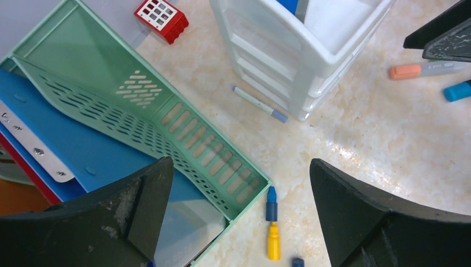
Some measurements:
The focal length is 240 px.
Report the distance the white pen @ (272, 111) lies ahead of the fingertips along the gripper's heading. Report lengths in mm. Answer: About 240 millimeters along the axis.
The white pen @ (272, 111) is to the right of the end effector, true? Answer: Yes
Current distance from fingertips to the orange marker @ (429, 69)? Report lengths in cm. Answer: It measures 45.0 centimeters.
